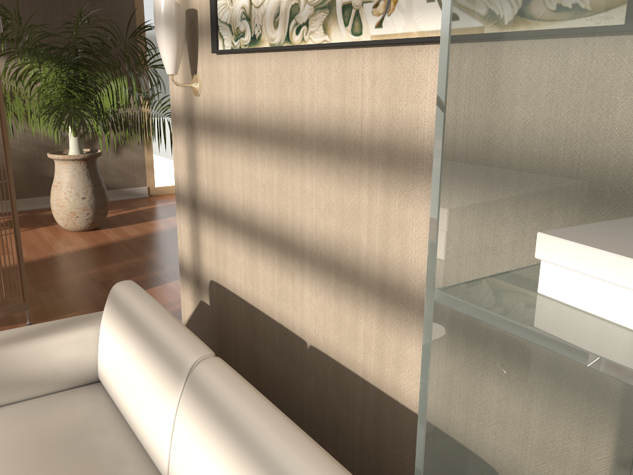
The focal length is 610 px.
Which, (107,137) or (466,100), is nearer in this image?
(466,100)

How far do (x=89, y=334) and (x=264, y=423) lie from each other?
3.57 feet

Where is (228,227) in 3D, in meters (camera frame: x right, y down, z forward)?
(-0.33, -0.04, 2.26)

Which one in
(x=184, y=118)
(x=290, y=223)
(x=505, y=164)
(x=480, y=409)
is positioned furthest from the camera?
(x=184, y=118)

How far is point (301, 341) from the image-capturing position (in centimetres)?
193

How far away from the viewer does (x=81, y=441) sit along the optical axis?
1.78 m

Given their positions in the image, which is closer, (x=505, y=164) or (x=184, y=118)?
(x=505, y=164)

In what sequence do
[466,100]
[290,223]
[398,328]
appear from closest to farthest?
[466,100] < [398,328] < [290,223]

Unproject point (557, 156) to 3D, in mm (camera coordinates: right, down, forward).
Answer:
(204, -68, 524)

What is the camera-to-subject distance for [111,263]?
4.75m

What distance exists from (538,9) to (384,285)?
1.11 m

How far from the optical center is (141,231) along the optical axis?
18.7 feet

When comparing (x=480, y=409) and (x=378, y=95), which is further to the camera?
(x=378, y=95)

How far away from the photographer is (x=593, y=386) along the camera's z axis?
643mm

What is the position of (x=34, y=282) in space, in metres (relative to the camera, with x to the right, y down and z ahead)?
(-2.00, 0.32, 4.30)

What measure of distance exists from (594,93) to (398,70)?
0.90 meters

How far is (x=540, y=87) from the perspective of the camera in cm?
49

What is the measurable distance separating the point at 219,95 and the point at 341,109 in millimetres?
735

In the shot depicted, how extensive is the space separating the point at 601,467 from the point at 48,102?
18.8 feet

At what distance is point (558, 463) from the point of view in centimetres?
64

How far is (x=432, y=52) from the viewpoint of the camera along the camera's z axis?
130 cm

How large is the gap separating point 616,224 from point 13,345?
200 centimetres

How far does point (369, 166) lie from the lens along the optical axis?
60.1 inches
